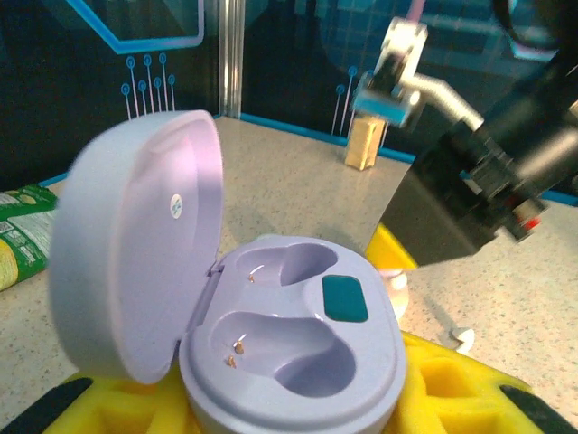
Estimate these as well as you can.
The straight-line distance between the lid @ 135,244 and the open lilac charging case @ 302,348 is four centimetres.
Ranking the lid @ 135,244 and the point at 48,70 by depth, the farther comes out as the point at 48,70.
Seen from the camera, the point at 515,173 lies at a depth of sixteen centimetres.
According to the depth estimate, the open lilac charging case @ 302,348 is six centimetres from the camera.
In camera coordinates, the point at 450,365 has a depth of seven centimetres.
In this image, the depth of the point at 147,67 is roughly sixty centimetres.
